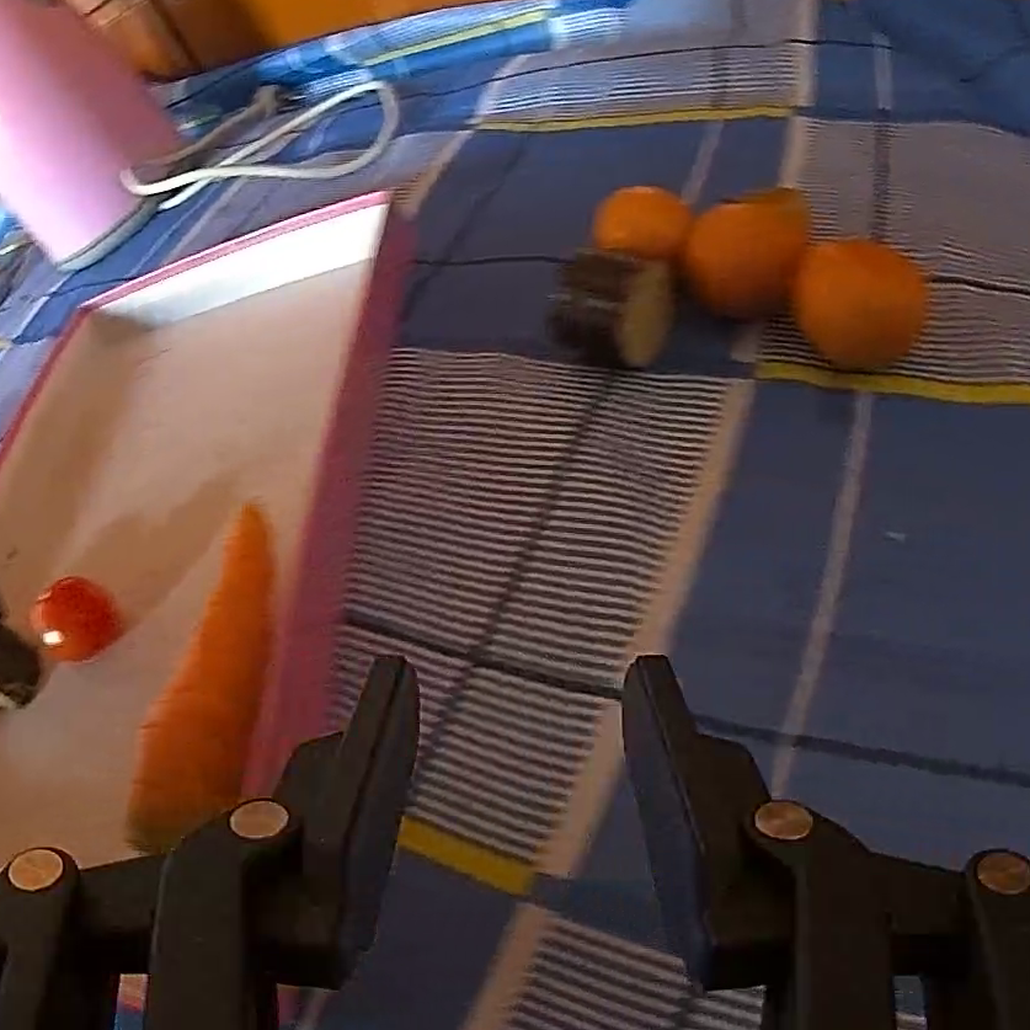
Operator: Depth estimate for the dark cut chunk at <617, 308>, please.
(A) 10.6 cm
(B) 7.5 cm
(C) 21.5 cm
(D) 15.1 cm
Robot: (C)
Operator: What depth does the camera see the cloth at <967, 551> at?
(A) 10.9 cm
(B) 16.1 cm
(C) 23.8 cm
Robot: (B)
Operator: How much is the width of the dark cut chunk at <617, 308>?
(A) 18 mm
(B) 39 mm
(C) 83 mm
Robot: (B)
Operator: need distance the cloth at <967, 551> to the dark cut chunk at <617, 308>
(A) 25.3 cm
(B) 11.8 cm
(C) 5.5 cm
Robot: (B)
